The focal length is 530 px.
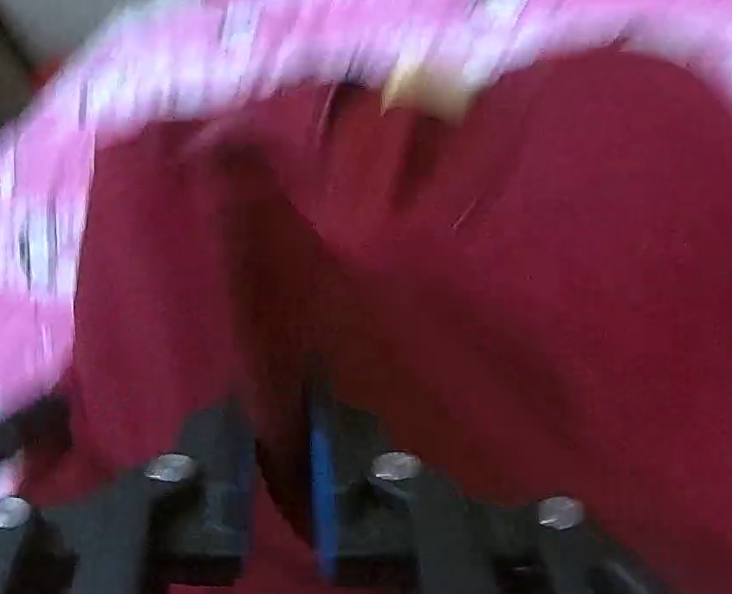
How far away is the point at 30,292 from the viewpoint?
1.040ft

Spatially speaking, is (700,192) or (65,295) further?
(65,295)

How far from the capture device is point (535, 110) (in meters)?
0.187

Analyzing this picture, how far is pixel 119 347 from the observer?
21.8cm

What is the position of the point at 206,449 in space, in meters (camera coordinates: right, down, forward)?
(-0.025, 0.026, 0.083)

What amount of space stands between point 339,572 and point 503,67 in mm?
220

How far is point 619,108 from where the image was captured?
0.540 feet

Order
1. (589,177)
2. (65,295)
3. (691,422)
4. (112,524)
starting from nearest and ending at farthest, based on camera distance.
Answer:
1. (112,524)
2. (691,422)
3. (589,177)
4. (65,295)

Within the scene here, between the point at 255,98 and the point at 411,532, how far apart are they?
24.1cm

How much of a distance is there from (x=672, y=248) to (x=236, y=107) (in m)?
0.217

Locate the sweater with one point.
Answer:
[543, 339]

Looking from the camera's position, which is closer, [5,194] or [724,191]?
[724,191]

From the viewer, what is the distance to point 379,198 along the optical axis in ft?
0.667

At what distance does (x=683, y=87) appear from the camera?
0.507 feet

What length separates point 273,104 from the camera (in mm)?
252

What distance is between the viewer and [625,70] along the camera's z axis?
0.165m

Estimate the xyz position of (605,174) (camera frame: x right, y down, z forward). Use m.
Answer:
(0.082, -0.038, 0.163)

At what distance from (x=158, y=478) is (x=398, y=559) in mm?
37
